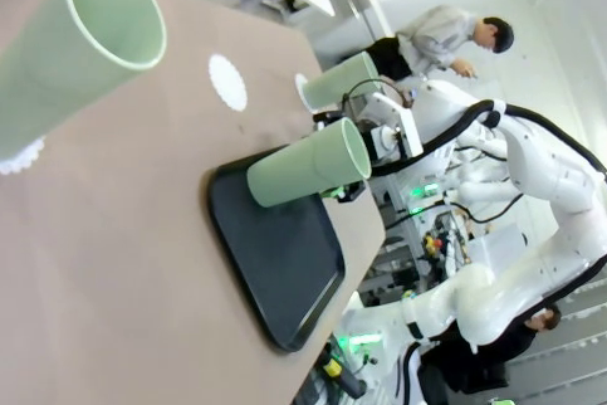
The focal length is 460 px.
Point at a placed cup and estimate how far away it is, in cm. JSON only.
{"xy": [327, 160], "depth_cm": 57.0}
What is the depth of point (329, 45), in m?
4.00
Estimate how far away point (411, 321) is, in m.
1.09
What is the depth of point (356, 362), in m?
1.07
